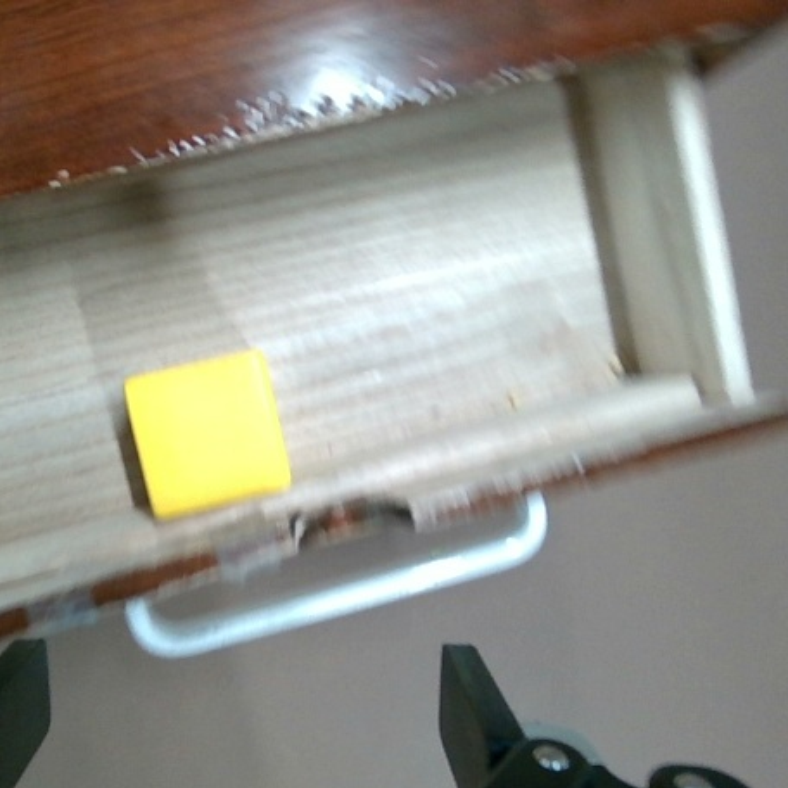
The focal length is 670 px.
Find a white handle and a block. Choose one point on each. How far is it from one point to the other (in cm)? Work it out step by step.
White handle: pixel (199, 635), depth ≈ 29.2 cm
Block: pixel (208, 431), depth ≈ 22.9 cm
Gap across the image ≈ 9.1 cm
Depth gap = 29.2 - 22.9 = 6.3 cm
Distance = √(gap across the image² + depth gap²) = √(9.1² + 6.3²) = 11.1 cm
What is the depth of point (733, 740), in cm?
43.9
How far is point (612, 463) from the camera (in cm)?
22.2
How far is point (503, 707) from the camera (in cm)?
12.0
